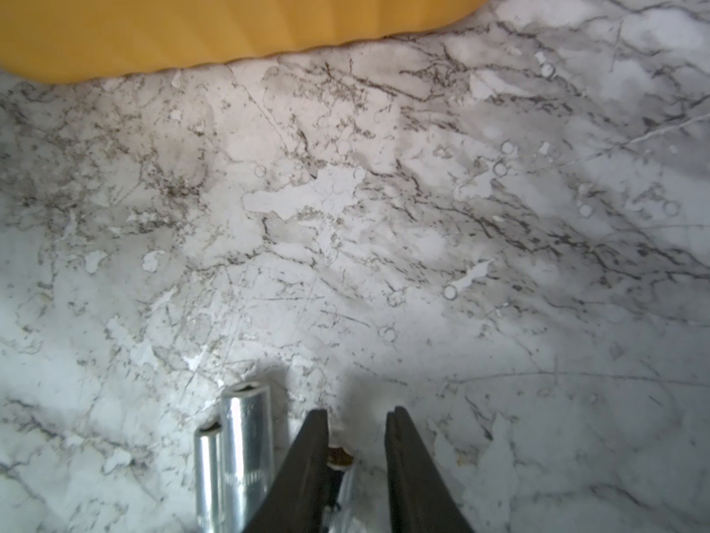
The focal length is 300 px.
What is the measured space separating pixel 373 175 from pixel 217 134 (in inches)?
2.60

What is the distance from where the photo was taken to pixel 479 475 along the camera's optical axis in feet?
0.342

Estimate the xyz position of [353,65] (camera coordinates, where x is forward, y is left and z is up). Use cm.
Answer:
(11.8, 0.0, 7.5)

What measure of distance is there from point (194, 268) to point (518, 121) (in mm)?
135

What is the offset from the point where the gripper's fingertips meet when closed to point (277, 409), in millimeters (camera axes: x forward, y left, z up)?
(16, 30, -1)

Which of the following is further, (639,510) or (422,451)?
(639,510)

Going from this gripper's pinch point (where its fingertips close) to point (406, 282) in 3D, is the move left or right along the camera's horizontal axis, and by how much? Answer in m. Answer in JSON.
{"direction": "right", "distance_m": 0.018}

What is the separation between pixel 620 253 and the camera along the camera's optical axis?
105 mm

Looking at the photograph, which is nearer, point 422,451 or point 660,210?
point 422,451

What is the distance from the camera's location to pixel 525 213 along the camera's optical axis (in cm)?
10.8

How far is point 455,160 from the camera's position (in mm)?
112

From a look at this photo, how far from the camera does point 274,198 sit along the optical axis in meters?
0.117

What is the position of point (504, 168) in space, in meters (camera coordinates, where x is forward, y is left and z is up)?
(0.110, -0.056, 0.034)

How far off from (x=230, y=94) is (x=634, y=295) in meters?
0.168

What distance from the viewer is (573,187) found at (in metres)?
0.107

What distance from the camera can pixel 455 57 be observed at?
114 mm

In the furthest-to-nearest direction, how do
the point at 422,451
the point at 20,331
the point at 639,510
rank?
the point at 20,331
the point at 639,510
the point at 422,451

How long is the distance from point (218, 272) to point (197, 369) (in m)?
0.035

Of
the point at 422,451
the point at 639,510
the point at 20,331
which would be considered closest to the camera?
the point at 422,451

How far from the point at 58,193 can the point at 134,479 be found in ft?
0.368

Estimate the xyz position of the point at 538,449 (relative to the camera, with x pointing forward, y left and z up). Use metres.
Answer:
(0.103, -0.063, -0.058)

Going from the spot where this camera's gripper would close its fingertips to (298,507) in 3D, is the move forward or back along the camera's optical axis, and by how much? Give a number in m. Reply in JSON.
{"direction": "back", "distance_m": 0.034}

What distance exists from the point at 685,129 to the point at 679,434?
0.099 m

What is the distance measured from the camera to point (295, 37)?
0.347 ft

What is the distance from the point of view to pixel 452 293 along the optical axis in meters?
0.109

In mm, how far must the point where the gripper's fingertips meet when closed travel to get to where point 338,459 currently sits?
17

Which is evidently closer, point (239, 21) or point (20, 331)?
point (239, 21)
